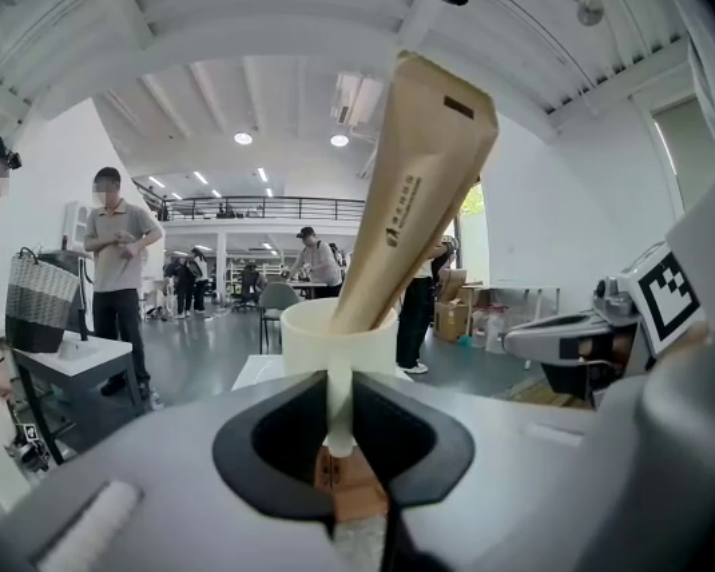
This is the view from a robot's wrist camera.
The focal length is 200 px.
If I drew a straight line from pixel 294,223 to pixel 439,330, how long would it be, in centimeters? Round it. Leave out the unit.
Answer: 544
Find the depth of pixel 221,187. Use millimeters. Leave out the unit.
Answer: 5779
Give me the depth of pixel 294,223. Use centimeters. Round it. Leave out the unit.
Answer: 627
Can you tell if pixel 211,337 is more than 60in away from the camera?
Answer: yes
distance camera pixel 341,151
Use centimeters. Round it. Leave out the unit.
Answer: 660
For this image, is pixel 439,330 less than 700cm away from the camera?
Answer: yes
